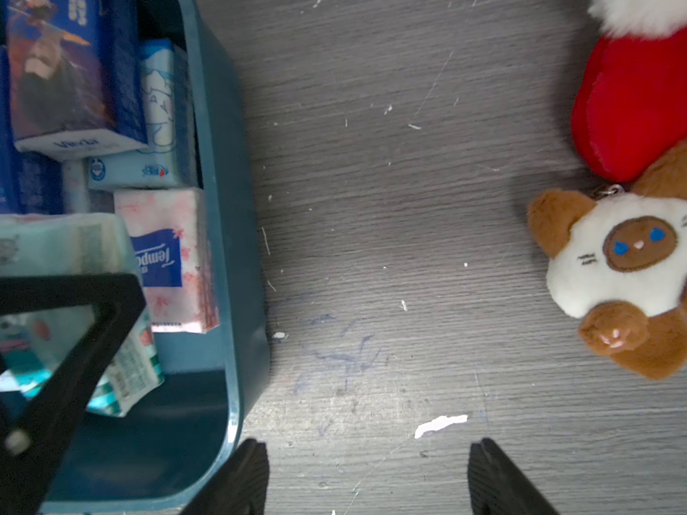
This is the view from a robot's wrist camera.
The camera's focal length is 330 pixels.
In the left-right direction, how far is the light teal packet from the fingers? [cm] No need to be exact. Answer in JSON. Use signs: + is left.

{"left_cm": 13}

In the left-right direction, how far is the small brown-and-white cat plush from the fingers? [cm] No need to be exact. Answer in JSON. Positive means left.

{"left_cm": -12}

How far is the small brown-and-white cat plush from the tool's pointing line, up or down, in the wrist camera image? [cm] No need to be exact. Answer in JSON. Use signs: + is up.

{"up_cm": 2}

